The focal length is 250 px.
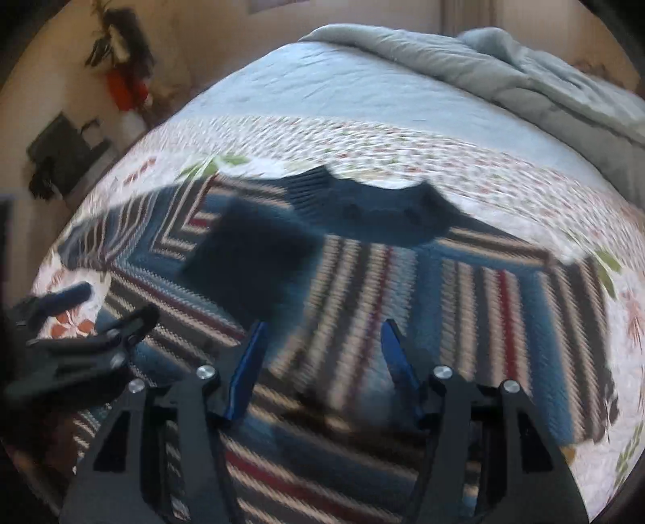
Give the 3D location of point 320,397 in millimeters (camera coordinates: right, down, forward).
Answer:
(-3, 93, 157)

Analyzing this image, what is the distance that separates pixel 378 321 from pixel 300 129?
36.8cm

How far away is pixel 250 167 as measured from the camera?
33.8cm

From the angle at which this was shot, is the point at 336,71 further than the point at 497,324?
Yes

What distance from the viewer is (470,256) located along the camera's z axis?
0.640ft

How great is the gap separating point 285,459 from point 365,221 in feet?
0.716

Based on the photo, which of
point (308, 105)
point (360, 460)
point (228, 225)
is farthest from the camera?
point (308, 105)

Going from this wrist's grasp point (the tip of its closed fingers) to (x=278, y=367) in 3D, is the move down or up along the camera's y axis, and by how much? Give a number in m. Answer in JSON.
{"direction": "down", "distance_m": 0.040}

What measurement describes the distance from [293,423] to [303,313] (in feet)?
0.285

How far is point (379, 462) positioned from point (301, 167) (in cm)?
33.6

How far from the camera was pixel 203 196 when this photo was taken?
0.949 ft

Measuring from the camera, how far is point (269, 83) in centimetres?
59.9

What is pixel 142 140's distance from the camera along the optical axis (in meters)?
0.534

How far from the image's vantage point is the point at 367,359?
0.546 ft

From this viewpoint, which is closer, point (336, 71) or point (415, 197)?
point (415, 197)

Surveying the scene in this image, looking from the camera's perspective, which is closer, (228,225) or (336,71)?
(228,225)

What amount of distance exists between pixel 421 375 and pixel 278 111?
562mm

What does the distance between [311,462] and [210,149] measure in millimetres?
485

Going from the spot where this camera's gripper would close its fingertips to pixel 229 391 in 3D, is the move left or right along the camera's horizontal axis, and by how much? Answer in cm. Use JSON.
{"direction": "left", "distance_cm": 3.3}

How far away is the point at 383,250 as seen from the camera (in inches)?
8.45

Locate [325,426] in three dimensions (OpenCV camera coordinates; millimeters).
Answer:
(0, 111, 145)

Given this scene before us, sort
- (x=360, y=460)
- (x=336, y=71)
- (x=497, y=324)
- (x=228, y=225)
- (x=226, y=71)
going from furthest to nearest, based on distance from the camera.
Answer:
1. (x=226, y=71)
2. (x=336, y=71)
3. (x=228, y=225)
4. (x=497, y=324)
5. (x=360, y=460)

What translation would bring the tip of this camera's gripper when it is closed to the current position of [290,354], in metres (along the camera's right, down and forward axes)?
(-0.027, 0.031, 0.048)

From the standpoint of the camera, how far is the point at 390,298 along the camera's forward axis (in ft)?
0.619

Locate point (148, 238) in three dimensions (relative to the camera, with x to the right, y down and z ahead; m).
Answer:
(-0.234, -0.035, 0.267)

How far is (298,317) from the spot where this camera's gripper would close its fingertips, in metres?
0.068

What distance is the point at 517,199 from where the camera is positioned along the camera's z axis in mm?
240
